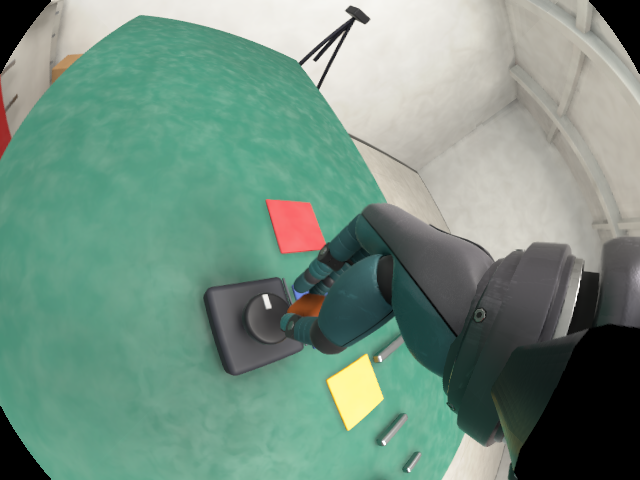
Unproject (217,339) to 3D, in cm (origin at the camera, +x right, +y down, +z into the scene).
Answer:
(-10.6, 10.3, 19.1)

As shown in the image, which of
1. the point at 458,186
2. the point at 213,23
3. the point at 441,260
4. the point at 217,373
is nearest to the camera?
the point at 441,260

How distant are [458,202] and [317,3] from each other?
4.65 metres

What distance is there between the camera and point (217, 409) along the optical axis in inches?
6.64

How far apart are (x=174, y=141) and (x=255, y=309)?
311 mm

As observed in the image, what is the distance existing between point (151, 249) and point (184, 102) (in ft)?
1.11

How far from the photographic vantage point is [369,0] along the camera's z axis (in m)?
1.10

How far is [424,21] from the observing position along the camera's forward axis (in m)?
1.33

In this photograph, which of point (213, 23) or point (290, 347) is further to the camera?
point (213, 23)

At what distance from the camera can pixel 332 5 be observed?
1.13m

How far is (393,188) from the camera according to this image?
3.04 m

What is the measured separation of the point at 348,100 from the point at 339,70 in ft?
1.67

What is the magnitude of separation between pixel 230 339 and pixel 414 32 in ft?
9.92

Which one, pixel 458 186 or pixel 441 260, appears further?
pixel 458 186

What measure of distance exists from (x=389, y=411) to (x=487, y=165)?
5267 millimetres

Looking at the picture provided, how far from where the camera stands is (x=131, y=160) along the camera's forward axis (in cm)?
22.1

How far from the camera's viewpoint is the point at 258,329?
18.7cm

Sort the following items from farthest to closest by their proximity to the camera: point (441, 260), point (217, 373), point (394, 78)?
point (394, 78) → point (217, 373) → point (441, 260)

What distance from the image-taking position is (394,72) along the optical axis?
81.35 inches

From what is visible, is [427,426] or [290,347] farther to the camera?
[427,426]

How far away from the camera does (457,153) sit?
13.469 ft

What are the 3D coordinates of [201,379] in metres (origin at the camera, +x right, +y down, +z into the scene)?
(-0.129, 0.152, 0.177)

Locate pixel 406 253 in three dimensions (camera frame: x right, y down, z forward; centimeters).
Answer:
(3.1, 0.5, 7.3)
